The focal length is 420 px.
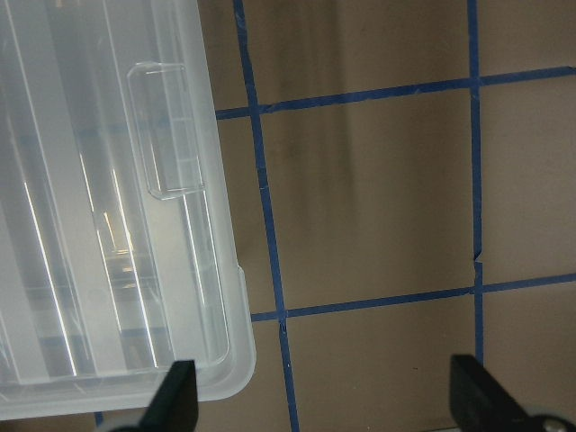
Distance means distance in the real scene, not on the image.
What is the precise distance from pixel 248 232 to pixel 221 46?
20.0 cm

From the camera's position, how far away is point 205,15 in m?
0.424

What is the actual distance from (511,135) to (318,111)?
21.5 centimetres

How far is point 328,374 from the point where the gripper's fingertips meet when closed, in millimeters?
389

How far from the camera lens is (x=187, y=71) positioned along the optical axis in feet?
0.865

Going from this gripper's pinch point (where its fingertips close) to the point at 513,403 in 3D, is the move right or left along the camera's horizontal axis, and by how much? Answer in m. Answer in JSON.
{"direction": "right", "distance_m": 0.048}

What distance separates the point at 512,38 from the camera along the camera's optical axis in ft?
1.430

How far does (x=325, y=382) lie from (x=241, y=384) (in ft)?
0.776

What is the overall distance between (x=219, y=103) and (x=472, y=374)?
1.250ft

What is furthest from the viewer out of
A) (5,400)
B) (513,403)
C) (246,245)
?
(246,245)

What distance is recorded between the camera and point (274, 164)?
1.510ft

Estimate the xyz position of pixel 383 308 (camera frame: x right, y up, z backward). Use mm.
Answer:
(113, -111, -502)

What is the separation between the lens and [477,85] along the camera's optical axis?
44.6cm

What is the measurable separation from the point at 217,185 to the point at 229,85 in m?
0.198

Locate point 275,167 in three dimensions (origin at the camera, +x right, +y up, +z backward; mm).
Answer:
(-15, 53, -461)

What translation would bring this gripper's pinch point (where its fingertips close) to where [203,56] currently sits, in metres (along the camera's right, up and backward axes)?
(-0.065, 0.156, -0.098)

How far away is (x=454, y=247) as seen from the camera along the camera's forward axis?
0.487 meters

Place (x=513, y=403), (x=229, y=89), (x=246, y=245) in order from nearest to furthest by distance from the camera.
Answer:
(x=513, y=403) → (x=229, y=89) → (x=246, y=245)

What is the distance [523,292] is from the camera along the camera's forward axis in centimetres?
50.2

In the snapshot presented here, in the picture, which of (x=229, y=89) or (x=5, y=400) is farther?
(x=229, y=89)

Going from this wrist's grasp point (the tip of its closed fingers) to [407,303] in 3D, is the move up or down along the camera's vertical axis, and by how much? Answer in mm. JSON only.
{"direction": "down", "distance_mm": 47}

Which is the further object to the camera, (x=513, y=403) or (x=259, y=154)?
(x=259, y=154)

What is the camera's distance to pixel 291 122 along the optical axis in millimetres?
451

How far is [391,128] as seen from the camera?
454 millimetres

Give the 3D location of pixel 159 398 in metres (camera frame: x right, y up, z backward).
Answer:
(-0.037, -0.052, -0.120)

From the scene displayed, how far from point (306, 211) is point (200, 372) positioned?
0.670ft

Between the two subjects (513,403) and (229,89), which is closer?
(513,403)
